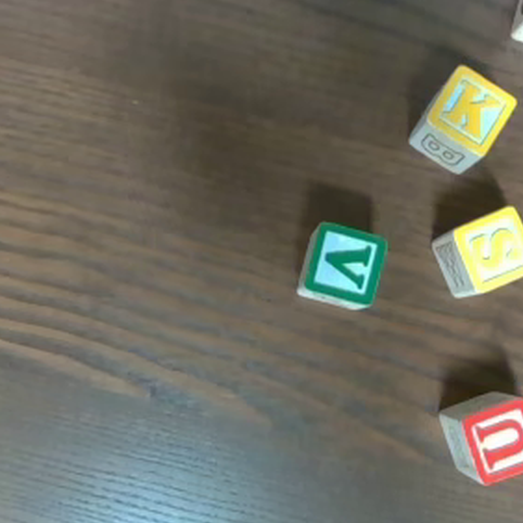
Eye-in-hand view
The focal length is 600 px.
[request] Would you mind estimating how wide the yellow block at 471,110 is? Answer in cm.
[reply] 3.0cm.
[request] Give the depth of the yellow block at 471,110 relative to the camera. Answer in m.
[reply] 0.259m.
